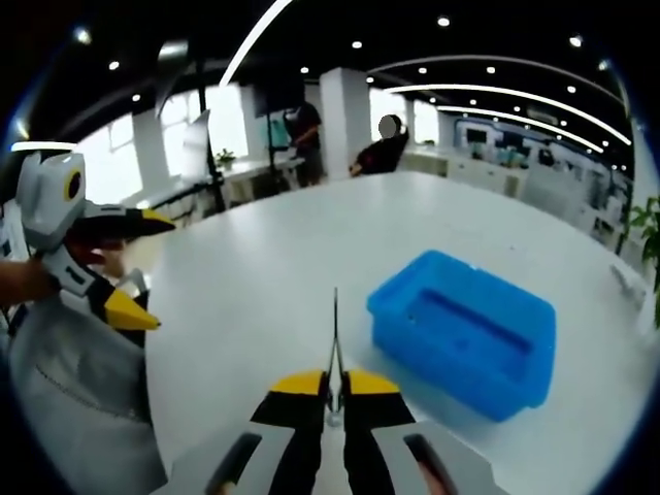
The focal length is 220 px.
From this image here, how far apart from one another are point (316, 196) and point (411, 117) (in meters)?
5.804

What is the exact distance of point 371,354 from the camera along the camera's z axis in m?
0.191

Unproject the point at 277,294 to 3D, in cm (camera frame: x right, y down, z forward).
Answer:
(-7.1, 4.1, 27.4)

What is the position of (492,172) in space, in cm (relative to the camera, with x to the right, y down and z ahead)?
(175.6, -99.1, 178.7)

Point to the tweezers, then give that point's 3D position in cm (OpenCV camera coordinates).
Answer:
(334, 335), at (0.2, 7.4, 21.3)

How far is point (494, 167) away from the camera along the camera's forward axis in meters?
1.751

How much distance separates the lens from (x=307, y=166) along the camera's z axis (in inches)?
91.77

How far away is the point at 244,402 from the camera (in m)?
0.149

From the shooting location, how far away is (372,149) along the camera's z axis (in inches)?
66.75

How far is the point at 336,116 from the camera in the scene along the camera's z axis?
10.785 ft

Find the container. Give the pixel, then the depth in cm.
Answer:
(464, 328), 19.7 cm

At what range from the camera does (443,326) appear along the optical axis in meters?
0.205

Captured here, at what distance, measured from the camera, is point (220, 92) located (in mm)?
2604

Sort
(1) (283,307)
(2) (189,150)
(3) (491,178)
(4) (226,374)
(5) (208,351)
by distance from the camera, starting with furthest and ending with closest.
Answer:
(3) (491,178) → (2) (189,150) → (1) (283,307) → (5) (208,351) → (4) (226,374)

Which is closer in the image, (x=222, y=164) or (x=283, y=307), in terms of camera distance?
(x=283, y=307)

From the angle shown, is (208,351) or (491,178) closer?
(208,351)

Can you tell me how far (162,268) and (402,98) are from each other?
612.1cm

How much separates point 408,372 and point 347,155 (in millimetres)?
3980

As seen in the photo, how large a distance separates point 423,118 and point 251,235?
614.0 centimetres
